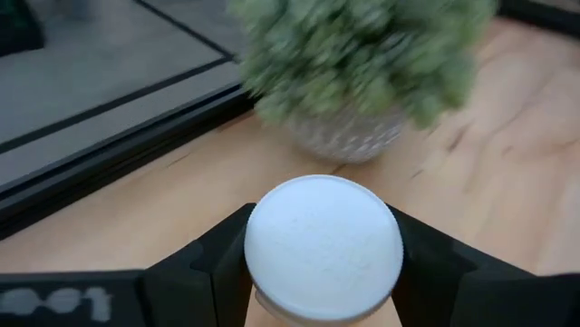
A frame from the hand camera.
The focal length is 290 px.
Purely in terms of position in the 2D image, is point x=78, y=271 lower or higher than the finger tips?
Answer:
lower
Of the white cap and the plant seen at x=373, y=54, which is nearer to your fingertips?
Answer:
white cap
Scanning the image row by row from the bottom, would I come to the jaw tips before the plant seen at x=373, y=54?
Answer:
yes
